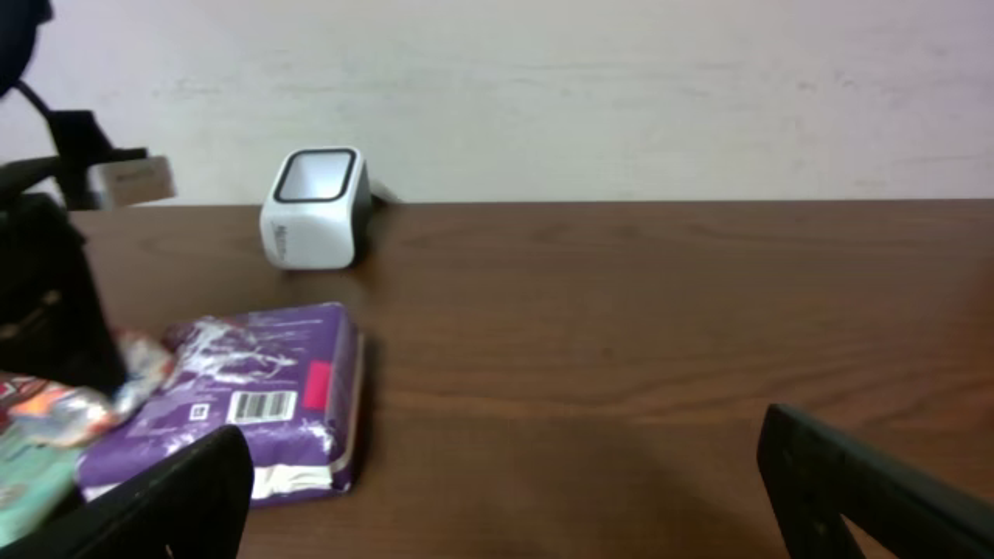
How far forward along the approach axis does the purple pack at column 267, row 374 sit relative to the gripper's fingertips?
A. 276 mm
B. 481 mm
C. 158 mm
C
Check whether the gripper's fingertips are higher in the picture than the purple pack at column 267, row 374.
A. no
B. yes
A
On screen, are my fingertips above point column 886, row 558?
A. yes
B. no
A
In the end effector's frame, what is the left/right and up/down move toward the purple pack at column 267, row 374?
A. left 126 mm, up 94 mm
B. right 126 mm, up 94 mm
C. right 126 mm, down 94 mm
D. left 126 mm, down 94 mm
D
